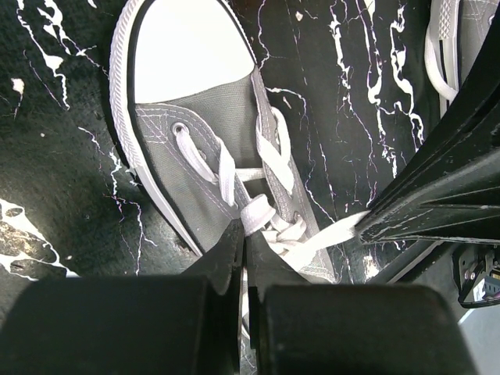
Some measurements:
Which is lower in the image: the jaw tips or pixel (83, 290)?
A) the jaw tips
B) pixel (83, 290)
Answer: B
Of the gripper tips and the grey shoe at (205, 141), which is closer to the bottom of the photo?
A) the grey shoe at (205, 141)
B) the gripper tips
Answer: B
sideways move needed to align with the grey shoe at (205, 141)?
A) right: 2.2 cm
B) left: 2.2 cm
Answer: B
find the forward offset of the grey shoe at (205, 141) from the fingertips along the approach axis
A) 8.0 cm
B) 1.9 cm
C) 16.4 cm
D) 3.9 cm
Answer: D
